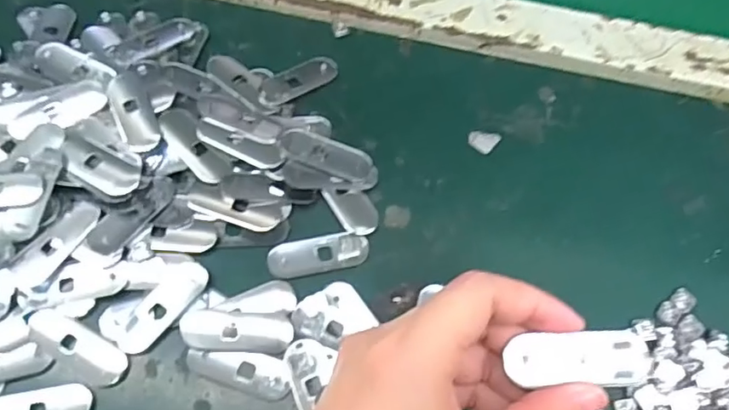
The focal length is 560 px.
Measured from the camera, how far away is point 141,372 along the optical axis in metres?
0.26

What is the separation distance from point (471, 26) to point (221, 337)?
0.23 metres

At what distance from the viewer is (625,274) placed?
0.29 m

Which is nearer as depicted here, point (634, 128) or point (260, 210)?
point (260, 210)

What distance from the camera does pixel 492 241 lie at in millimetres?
296

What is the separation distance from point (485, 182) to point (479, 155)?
17 millimetres

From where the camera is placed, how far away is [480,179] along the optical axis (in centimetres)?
31.0

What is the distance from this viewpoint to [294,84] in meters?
0.33

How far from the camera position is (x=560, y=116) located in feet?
1.08

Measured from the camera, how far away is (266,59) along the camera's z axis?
33.9 cm

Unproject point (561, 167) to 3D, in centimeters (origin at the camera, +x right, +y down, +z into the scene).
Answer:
(11.0, -2.1, 31.3)

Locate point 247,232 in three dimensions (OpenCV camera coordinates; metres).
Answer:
(-0.060, 0.014, 0.288)

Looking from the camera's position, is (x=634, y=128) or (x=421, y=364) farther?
(x=634, y=128)

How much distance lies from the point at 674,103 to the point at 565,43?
0.237ft

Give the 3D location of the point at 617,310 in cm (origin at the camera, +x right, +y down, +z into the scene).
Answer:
(12.7, 5.3, 28.1)

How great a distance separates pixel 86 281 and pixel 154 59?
0.13m

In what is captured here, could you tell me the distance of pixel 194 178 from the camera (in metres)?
0.30

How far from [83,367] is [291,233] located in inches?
4.50

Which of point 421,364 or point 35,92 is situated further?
point 35,92

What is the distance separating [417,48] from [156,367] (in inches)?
9.12

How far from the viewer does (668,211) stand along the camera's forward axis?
0.987ft

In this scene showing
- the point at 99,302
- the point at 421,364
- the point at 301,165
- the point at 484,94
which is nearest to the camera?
the point at 421,364

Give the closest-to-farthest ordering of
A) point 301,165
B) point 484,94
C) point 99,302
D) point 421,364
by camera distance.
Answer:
point 421,364
point 99,302
point 301,165
point 484,94
